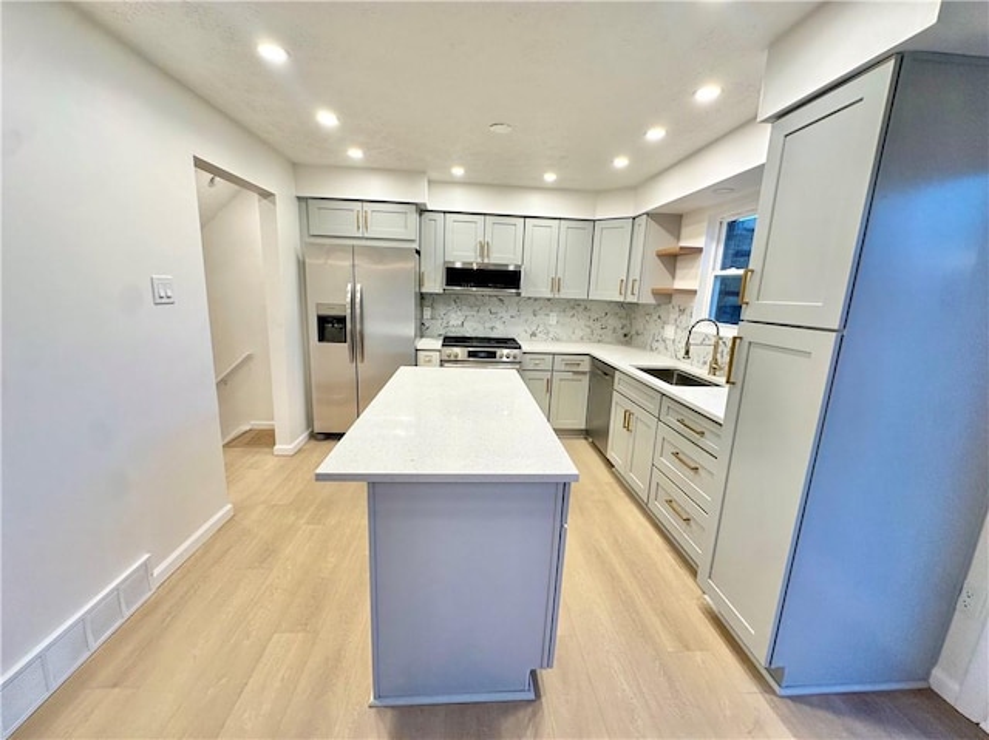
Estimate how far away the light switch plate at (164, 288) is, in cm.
183.7
